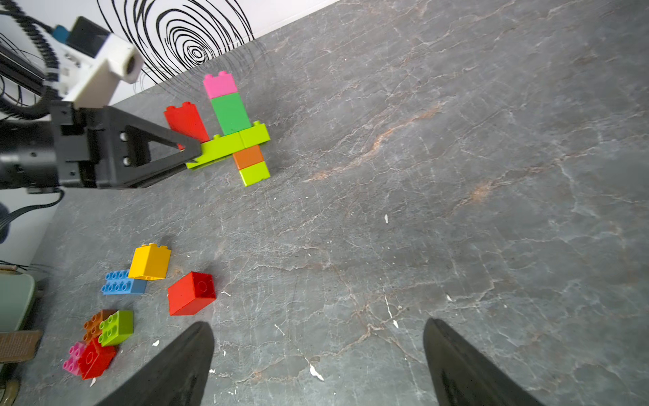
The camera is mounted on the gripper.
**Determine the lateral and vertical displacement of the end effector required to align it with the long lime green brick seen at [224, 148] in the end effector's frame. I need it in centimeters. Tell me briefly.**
Shift 10.7 centimeters to the left and 2.5 centimeters up.

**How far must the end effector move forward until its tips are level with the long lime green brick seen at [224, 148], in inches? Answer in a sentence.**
Moving straight along its axis, the tool tip reaches the level of the long lime green brick seen at [224, 148] after 7.4 inches.

